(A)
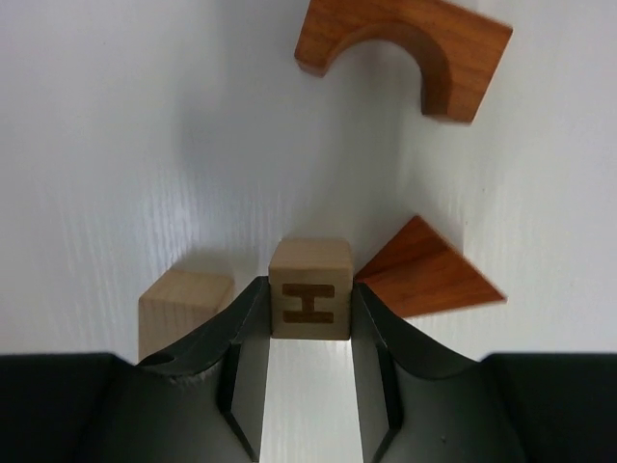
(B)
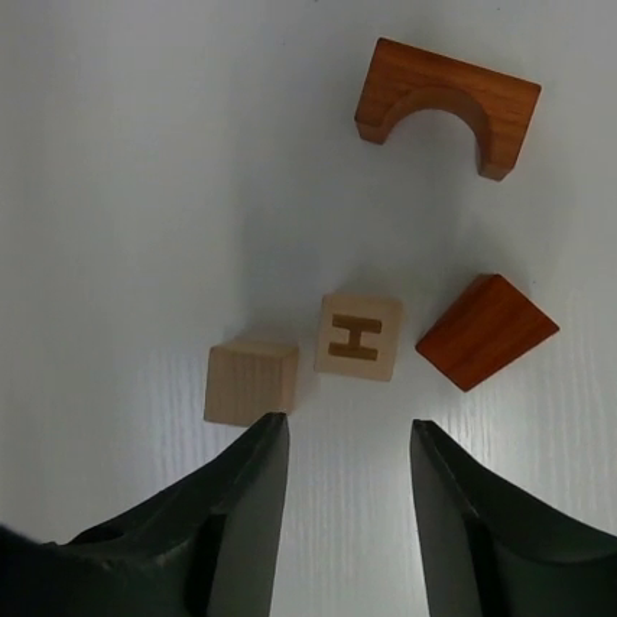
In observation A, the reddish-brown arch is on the right.
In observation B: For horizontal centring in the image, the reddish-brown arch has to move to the left.
